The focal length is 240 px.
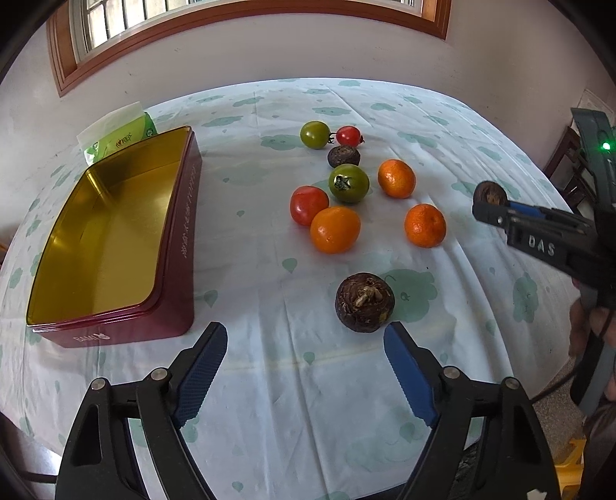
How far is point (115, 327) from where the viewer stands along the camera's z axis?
11.3 cm

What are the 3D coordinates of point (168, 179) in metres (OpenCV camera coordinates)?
(-0.168, -0.100, 0.243)

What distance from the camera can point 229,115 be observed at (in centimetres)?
34.9

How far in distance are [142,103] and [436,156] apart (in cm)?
94.1

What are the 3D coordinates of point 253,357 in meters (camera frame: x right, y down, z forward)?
(-0.034, 0.062, 0.141)

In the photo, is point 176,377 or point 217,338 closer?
point 176,377

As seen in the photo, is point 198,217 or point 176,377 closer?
point 176,377

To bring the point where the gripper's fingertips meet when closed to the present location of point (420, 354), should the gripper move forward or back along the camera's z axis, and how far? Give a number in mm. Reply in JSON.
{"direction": "back", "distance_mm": 50}

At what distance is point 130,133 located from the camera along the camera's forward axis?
0.273 meters

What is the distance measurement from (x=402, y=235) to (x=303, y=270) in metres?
0.094

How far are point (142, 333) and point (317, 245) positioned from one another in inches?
5.60

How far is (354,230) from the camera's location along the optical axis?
0.557ft

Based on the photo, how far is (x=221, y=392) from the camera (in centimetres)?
12.7

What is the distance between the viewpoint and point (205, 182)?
0.238 metres

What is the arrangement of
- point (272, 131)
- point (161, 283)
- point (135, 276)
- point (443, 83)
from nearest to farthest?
point (161, 283)
point (135, 276)
point (272, 131)
point (443, 83)

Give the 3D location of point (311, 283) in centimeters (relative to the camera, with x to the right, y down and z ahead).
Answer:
(0.4, 1.6, 17.1)

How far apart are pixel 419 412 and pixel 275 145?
30.4 centimetres

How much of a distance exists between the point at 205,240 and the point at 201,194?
0.066 meters

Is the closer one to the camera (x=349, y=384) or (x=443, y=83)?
(x=349, y=384)

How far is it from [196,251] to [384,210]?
174mm

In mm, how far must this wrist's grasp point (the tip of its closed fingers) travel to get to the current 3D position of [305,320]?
26

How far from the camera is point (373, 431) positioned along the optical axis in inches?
4.51

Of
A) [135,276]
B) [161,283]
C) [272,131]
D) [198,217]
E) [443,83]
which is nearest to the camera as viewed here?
[161,283]

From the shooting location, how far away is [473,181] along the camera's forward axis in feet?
0.843

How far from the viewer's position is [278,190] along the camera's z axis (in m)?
0.228

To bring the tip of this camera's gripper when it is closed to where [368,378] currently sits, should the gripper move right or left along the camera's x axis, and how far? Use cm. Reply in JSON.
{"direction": "right", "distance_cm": 4.0}

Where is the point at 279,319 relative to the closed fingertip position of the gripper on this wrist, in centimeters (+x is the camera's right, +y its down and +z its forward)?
(-1.8, 0.4, 2.5)
